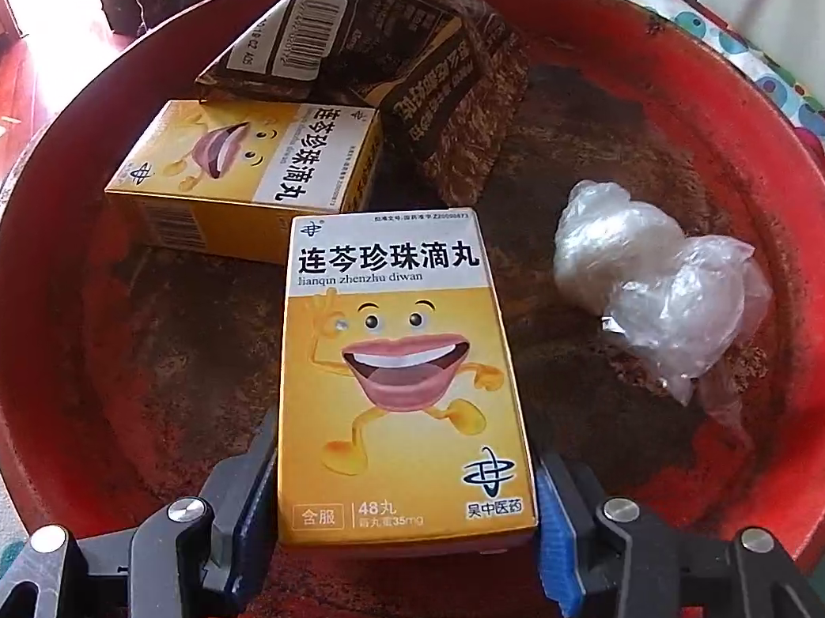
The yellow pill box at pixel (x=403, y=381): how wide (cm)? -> 5.0 cm wide.
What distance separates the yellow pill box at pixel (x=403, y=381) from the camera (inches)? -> 4.1 in.
